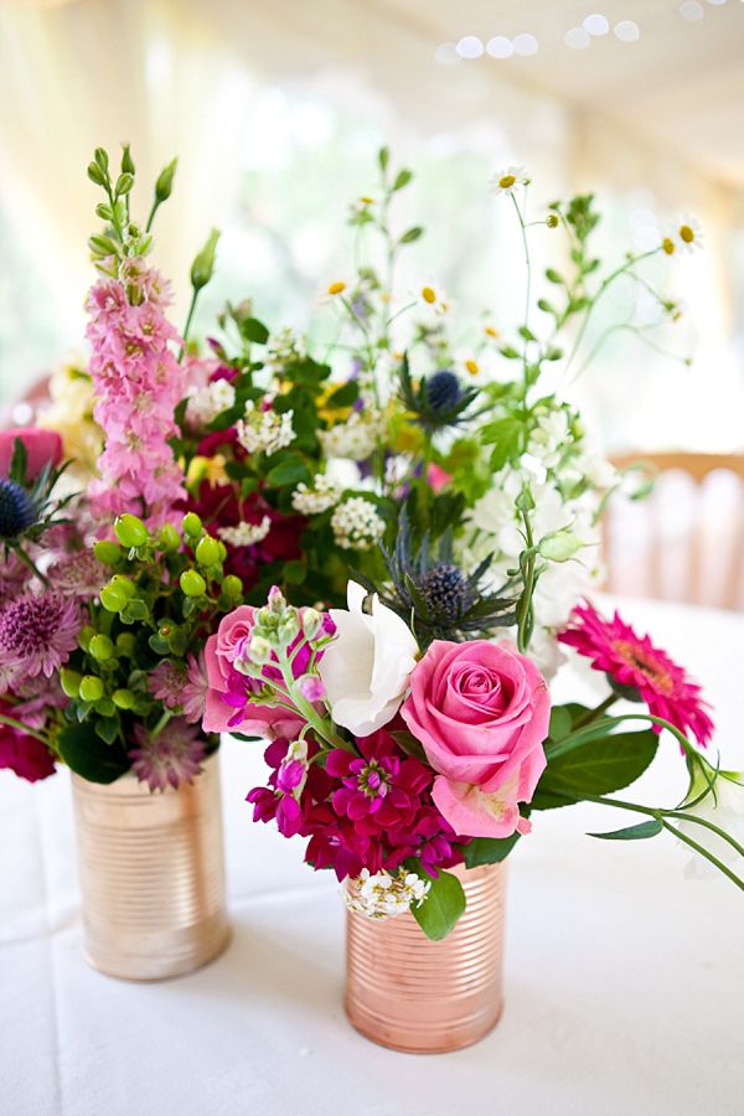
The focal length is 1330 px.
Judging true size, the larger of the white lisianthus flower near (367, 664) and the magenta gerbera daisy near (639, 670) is the magenta gerbera daisy.
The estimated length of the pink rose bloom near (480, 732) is 8 cm.
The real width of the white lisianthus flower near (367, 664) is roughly 4 cm.
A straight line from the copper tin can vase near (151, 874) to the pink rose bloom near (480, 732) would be 24 cm long.
